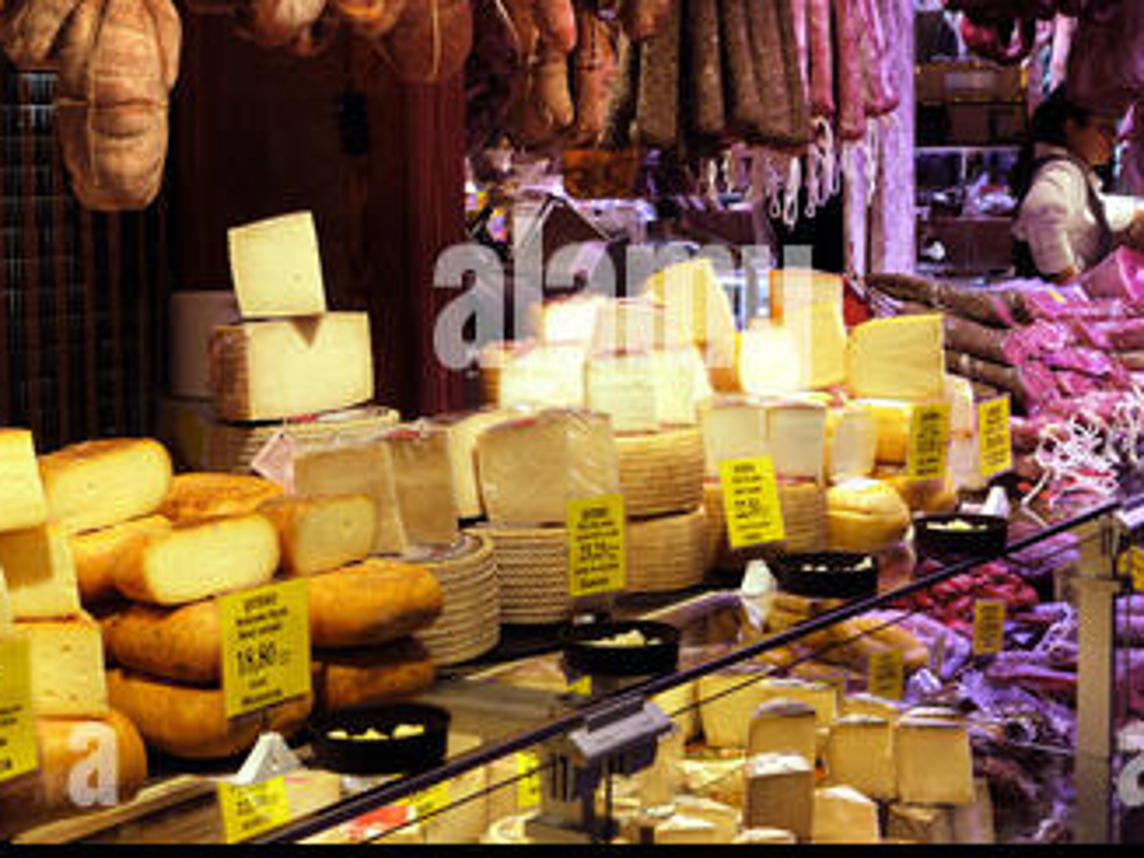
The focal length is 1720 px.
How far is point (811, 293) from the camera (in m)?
3.16
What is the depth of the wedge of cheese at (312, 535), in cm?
205.7
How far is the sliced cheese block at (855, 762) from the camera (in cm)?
300.4
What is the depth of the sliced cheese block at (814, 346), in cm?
309.8
